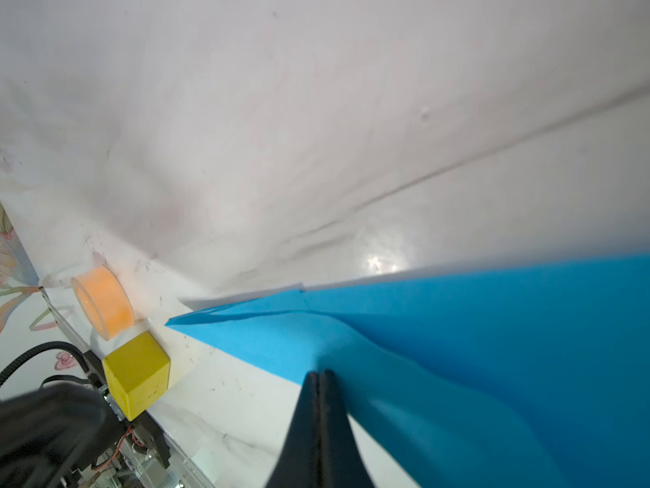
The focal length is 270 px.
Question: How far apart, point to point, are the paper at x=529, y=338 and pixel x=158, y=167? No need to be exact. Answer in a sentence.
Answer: That's roughly 13 centimetres.

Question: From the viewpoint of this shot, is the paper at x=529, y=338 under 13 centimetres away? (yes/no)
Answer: Yes.

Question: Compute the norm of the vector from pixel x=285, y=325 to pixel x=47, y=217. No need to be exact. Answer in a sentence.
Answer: I get 30 centimetres.

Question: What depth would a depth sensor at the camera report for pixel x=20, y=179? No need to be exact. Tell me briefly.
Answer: Estimated at 26 centimetres.

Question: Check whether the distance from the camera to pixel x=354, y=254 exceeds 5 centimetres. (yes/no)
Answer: Yes.

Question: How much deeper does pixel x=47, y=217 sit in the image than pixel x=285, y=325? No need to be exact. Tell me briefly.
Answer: Roughly 16 centimetres farther from the camera.

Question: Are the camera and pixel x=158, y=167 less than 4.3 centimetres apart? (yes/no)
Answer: No.

